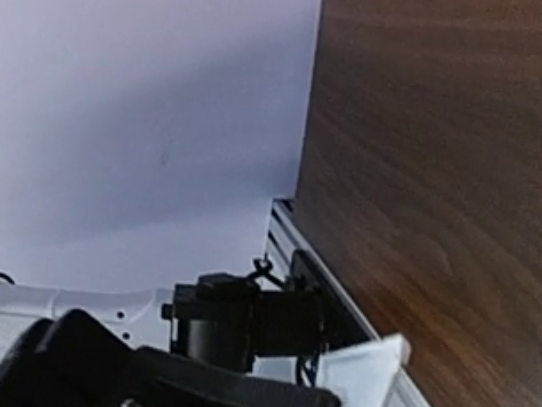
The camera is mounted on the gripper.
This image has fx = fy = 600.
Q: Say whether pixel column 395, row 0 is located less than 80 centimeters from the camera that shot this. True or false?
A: True.
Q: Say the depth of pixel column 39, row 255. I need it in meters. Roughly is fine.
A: 0.68 meters.
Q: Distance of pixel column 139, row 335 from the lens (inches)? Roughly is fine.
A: 19 inches.
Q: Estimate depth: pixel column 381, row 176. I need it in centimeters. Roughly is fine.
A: 48 centimeters.
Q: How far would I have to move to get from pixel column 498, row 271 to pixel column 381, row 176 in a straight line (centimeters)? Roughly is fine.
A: 17 centimeters.
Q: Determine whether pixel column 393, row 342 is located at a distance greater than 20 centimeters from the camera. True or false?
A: False.
